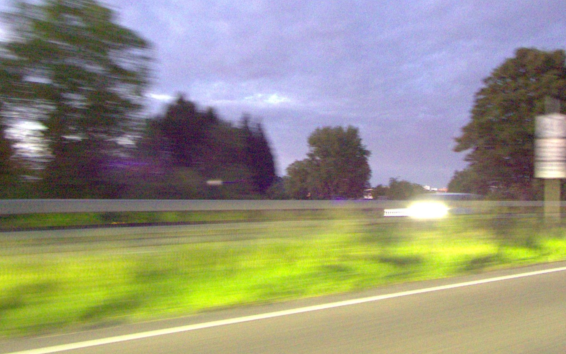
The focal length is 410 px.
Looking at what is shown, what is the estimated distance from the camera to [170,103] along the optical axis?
27.4 metres

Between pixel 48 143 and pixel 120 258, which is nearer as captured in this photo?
pixel 120 258

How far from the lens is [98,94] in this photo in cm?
1818

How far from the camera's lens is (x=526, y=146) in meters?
32.3

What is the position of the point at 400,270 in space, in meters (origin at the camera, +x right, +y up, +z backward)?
(1.99, -1.53, -6.93)

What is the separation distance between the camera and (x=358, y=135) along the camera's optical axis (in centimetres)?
7165

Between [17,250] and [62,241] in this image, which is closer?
[17,250]

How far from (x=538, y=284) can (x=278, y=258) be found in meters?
4.20

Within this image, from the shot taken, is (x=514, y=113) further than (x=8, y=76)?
Yes

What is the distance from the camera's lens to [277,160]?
3045 centimetres

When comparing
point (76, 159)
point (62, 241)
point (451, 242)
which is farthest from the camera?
point (76, 159)

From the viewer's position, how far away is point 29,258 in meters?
5.68

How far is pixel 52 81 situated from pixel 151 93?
4172 millimetres

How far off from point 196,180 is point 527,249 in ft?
52.1

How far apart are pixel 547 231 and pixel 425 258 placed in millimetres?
4338

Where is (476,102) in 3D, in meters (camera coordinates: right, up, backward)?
(18.28, 6.76, -39.06)

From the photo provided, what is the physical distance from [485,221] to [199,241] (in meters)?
8.49

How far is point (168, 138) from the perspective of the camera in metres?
26.3

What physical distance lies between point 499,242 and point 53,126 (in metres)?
16.4

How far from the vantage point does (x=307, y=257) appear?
7146 millimetres

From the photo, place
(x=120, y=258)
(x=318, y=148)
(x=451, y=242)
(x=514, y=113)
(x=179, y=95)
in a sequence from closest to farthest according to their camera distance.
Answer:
1. (x=120, y=258)
2. (x=451, y=242)
3. (x=179, y=95)
4. (x=514, y=113)
5. (x=318, y=148)

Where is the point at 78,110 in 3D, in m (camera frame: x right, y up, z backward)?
(-8.71, 2.72, -17.99)

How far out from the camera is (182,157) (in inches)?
1044
